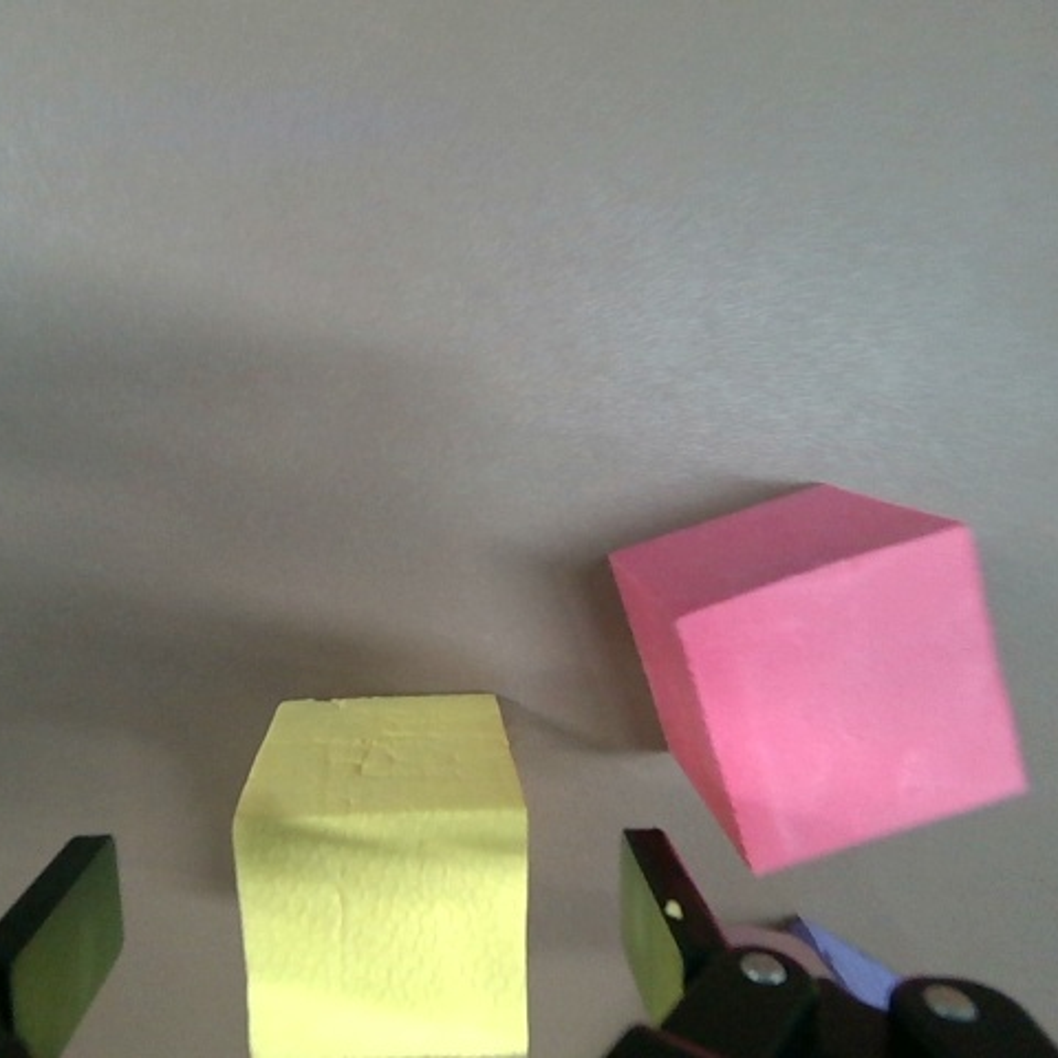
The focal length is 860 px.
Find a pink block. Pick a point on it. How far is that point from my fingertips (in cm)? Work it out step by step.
Where the fingertips would meet: at (372, 843), depth ≈ 16.4 cm
Pink block: at (812, 627), depth ≈ 17.0 cm
Forward = object depth − fingertip depth = 17.0 − 16.4 = 0.6 cm
Right of the fingertips ≈ 8.8 cm
Down from the fingertips ≈ -4.1 cm
Straight-line distance = √(forward² + right² + down²) = √(0.6² + 8.8² + (-4.1)²) = 9.7 cm
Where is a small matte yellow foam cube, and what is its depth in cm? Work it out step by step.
Pixel: (382, 810)
Edge pixels: (239, 879), (526, 874)
Span in the image = √((526 − 239)² + (879 − 874)²) = 287 px
True span ≈ 5.9 cm
Distance from the camera = focal length × true span / span in the image = 860 × 5.9 / 287 = 17.7 cm
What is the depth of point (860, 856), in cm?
23.9
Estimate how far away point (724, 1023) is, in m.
0.094
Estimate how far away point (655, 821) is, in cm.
23.6
